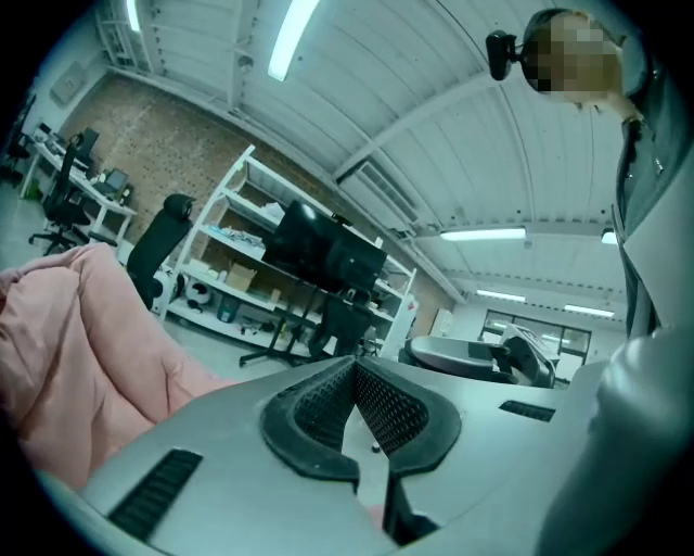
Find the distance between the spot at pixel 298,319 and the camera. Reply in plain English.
The spot at pixel 298,319 lies at roughly 67.5 in from the camera.

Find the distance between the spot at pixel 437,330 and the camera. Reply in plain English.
The spot at pixel 437,330 lies at roughly 178.6 in from the camera.

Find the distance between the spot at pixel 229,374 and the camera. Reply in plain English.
The spot at pixel 229,374 lies at roughly 44.4 in from the camera.

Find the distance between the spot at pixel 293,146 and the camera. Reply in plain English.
The spot at pixel 293,146 lies at roughly 89.2 in from the camera.

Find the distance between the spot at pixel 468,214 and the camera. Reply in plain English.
The spot at pixel 468,214 lies at roughly 85.4 in from the camera.

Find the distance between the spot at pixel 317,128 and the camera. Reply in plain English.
The spot at pixel 317,128 lies at roughly 72.3 in from the camera.

